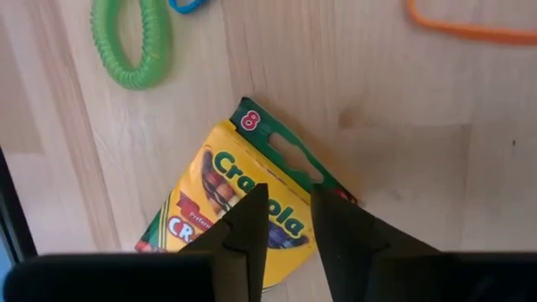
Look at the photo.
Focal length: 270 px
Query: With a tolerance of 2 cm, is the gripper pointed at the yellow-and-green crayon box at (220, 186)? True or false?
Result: False.
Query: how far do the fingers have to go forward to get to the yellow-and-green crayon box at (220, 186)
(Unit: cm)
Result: 1.5 cm.
